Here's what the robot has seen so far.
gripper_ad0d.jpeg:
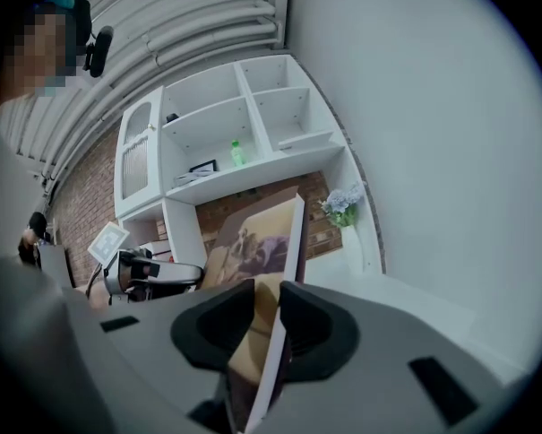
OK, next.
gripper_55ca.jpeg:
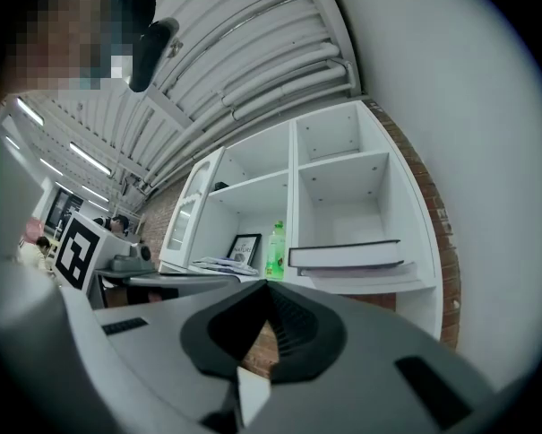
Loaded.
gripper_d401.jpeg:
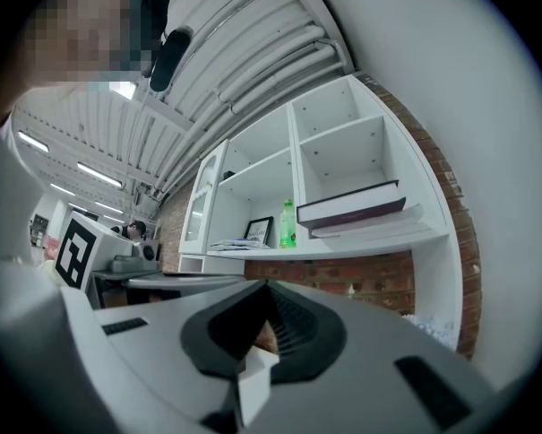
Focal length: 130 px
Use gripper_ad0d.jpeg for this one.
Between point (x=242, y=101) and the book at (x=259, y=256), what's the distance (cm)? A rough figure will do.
62 centimeters
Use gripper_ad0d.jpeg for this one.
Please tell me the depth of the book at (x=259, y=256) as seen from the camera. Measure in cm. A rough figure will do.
13 centimeters
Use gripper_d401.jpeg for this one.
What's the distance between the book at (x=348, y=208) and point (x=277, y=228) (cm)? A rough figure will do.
46 centimeters
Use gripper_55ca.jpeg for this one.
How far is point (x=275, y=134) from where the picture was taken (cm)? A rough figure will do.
59 centimeters
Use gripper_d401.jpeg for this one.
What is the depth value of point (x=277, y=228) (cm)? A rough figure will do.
62 centimeters
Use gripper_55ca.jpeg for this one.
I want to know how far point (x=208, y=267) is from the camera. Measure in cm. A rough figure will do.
40 centimeters
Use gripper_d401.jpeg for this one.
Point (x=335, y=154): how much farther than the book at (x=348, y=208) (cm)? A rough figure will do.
23 centimeters
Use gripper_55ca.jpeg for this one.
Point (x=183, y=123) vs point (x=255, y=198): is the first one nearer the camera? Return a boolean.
False
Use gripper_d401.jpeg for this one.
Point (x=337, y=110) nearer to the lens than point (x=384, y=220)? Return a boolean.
False
